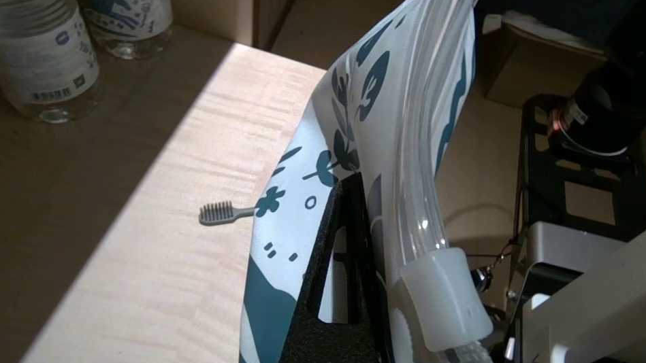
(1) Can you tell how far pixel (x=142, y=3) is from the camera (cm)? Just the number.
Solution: 36.1
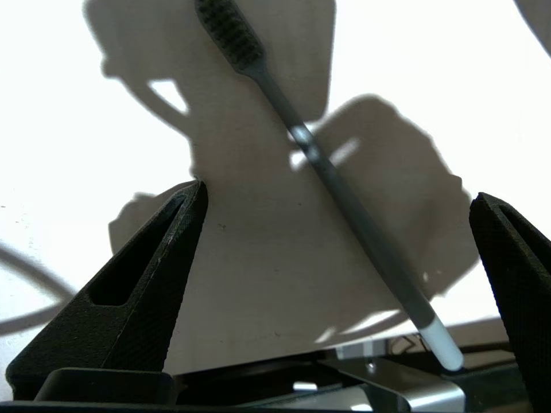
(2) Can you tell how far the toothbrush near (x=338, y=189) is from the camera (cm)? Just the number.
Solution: 11.3
